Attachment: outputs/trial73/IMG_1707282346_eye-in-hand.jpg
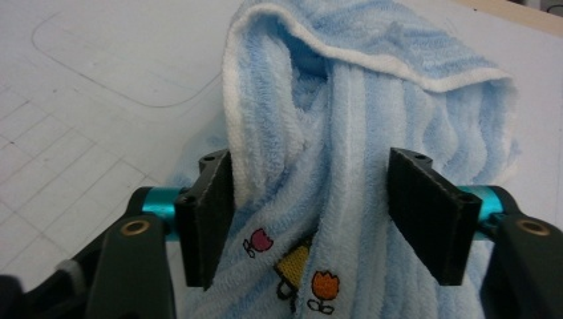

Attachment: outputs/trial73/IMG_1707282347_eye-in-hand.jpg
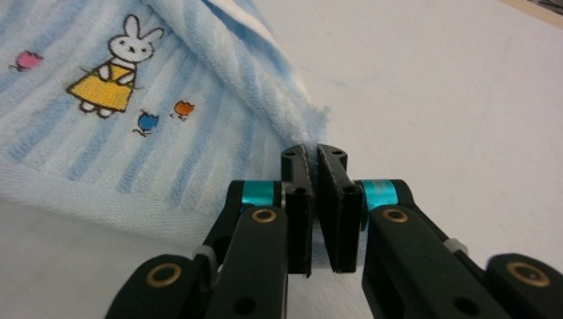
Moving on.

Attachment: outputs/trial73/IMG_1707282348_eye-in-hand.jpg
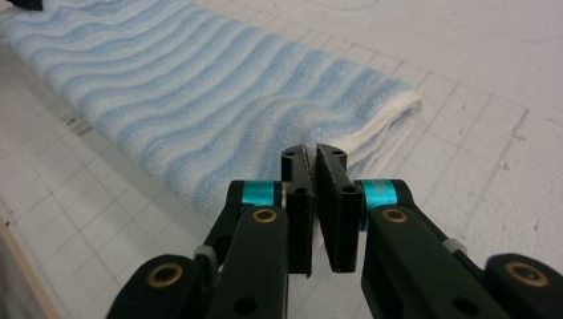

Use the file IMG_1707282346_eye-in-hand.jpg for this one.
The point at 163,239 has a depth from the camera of 2.4 inches.
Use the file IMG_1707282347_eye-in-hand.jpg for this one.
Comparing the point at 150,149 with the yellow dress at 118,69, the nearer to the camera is the point at 150,149.
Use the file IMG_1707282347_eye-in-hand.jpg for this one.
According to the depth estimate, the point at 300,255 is 3.4 inches from the camera.
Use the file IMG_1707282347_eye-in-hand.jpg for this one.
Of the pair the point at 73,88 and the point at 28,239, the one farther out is the point at 73,88.
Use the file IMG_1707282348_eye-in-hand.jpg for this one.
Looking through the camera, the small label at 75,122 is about 8.2 inches away.
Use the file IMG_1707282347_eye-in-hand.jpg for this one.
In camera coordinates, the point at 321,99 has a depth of 7.1 inches.
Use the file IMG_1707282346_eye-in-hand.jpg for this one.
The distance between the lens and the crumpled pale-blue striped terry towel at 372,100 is 4.7 inches.
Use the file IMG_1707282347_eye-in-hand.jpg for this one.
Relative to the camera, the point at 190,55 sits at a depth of 6.7 inches.
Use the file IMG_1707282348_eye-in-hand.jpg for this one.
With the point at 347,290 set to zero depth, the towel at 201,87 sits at 2.8 inches.
